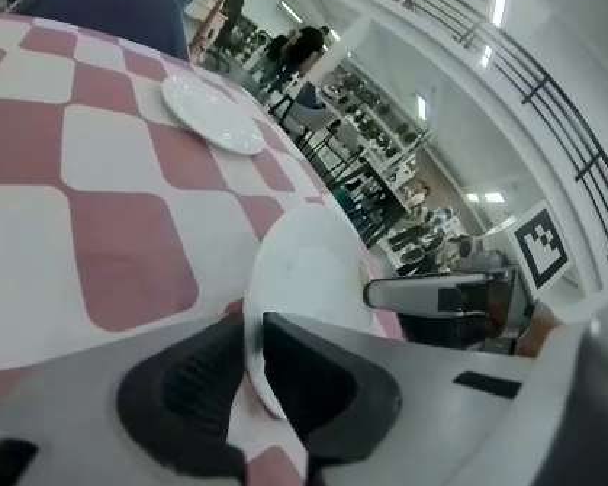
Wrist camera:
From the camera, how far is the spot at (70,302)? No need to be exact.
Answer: 7 centimeters
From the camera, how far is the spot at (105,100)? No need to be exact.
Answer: 12 centimeters
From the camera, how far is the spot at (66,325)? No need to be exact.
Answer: 6 centimeters
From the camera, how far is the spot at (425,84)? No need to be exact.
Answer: 342 centimeters
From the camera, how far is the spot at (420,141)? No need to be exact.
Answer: 296 centimeters
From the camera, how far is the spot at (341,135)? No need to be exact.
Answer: 280 centimeters
